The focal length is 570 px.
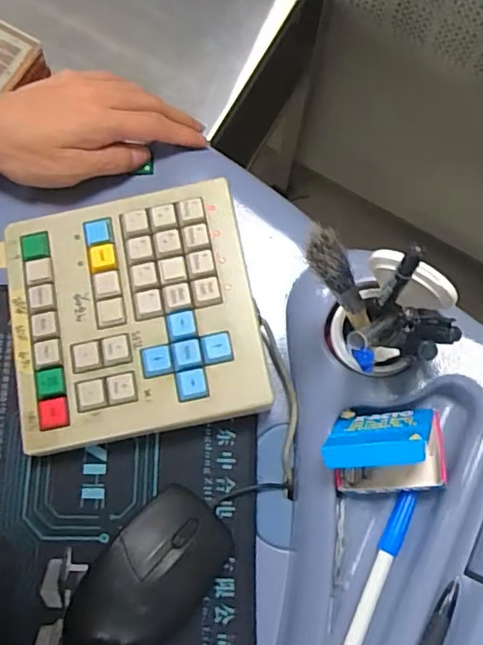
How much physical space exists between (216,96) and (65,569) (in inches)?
16.98

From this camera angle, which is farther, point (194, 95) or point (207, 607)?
point (194, 95)

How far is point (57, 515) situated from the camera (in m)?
0.358

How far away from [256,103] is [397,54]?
0.647ft

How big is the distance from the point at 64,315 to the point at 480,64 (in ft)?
2.024

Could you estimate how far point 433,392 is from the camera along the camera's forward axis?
333mm

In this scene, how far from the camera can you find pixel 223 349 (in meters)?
0.350

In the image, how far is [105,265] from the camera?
37.0cm

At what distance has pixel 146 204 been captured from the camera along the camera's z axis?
38.1 centimetres

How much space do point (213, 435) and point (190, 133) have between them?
0.220 meters

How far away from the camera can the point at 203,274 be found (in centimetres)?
36.2

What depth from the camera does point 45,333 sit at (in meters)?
0.360

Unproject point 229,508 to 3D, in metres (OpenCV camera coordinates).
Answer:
(-0.008, 0.117, 0.360)

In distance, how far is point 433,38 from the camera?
0.706m

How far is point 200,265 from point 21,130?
0.154 meters

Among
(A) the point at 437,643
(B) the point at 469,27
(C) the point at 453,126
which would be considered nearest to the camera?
(A) the point at 437,643

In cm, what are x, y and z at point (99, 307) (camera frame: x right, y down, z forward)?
(-9.1, -1.0, 36.6)

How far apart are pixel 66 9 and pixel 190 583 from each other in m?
0.549

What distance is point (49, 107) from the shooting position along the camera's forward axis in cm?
38.6

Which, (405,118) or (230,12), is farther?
(405,118)

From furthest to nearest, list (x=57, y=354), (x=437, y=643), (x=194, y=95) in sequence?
1. (x=194, y=95)
2. (x=57, y=354)
3. (x=437, y=643)

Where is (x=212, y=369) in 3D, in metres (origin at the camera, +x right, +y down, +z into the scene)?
(-0.018, 0.029, 0.352)

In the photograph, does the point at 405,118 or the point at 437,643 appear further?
the point at 405,118
